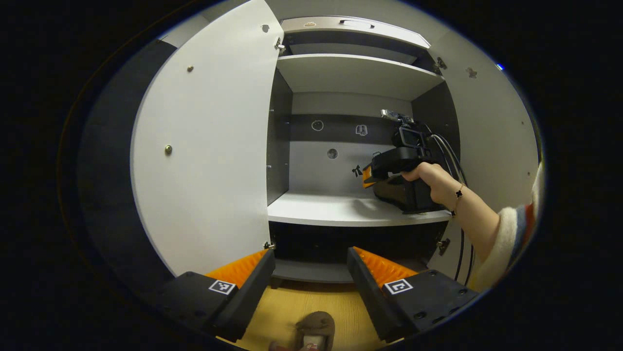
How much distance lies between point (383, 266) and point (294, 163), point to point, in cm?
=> 51.8 centimetres
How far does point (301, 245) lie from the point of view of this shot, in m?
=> 0.484 metres
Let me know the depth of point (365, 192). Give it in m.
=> 0.563 metres
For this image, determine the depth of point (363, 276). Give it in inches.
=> 3.5 inches
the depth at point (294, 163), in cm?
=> 57.7 centimetres
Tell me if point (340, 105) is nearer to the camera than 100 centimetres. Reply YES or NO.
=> YES
